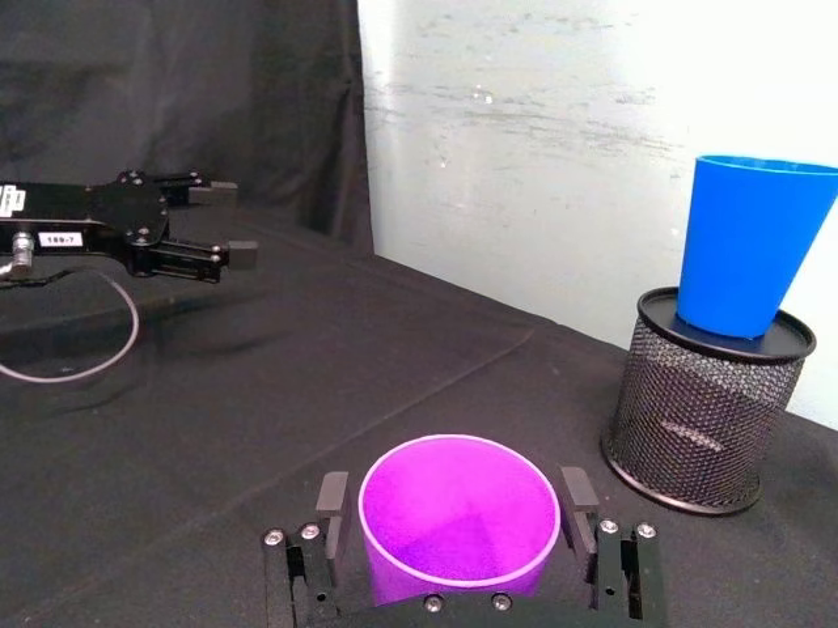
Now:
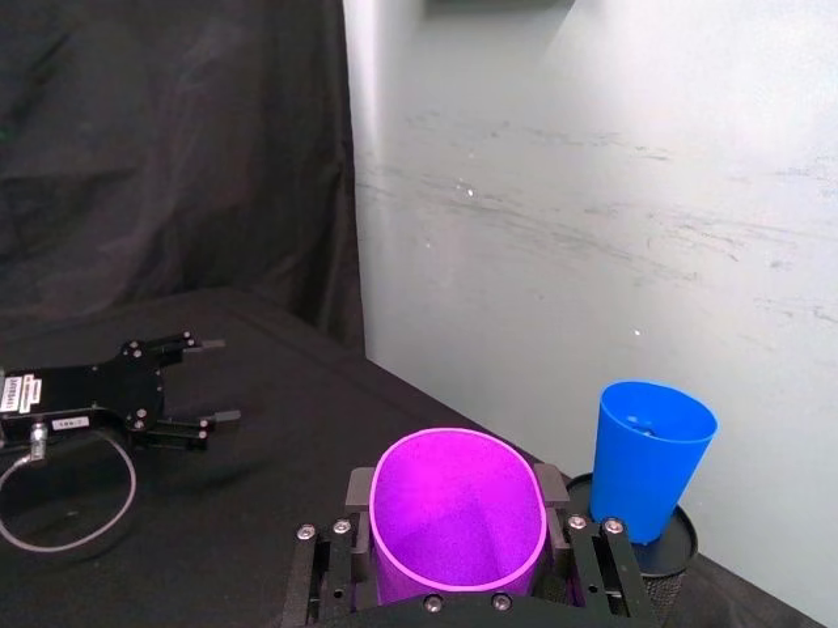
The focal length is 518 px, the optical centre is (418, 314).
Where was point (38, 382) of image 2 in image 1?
[21, 193]
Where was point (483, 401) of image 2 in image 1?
hidden
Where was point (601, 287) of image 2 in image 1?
[634, 185]
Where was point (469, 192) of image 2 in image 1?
[487, 100]
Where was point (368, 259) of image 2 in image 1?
[378, 189]
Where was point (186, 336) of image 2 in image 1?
[193, 176]
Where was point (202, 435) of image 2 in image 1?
[215, 258]
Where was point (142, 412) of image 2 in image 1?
[144, 230]
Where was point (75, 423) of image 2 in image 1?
[66, 240]
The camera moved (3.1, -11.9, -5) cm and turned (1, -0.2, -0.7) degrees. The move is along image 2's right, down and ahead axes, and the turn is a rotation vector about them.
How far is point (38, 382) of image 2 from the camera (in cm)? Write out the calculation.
Match in image 1: (21, 193)
Lens distortion: small
With the camera's turn undone = (21, 193) rotated by (-1, 0.2, 0.7) degrees = (27, 198)
Shift in y = 198 - 382 = -184 px
Pixels from centre = 198 - 314 = -116 px
Depth = (focal length * move down - pixels from centre * move ahead) / shift = (518 * (-11.9) - (-116) * (-5)) / (-184) = (-6164.2 - 580) / (-184) = -6744.2 / (-184) = 36.7 cm
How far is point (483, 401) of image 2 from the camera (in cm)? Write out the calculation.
Match in image 1: hidden, so can't triangulate
Depth ~ 96.8 cm
